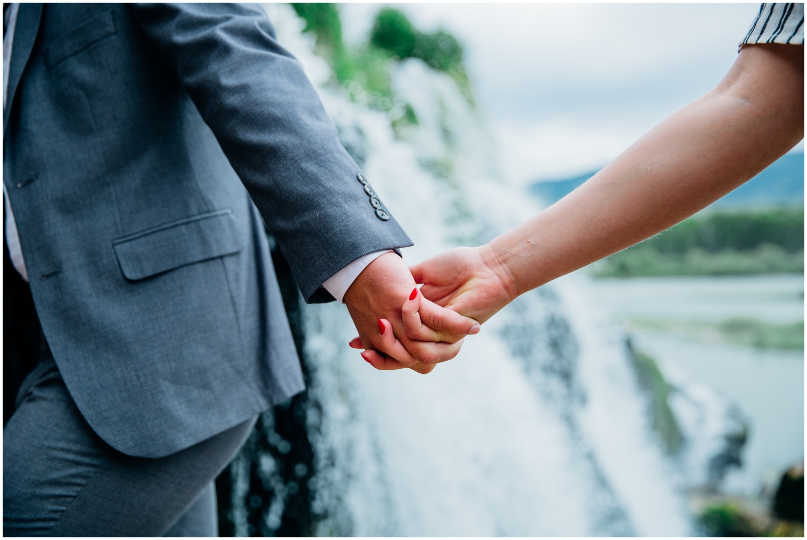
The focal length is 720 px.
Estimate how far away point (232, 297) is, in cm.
90.5
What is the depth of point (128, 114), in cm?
88.3
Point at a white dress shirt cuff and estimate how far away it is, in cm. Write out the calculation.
Location: (349, 274)
Edge pixels: (329, 292), (390, 250)
Span in pixels = √((390 - 329)² + (292 - 250)²) = 74 px
True span ≈ 8.8 cm
Distance from the camera = focal length × true span / span in pixels = 720 × 8.8 / 74 = 85.6 cm
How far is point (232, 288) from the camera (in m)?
0.907
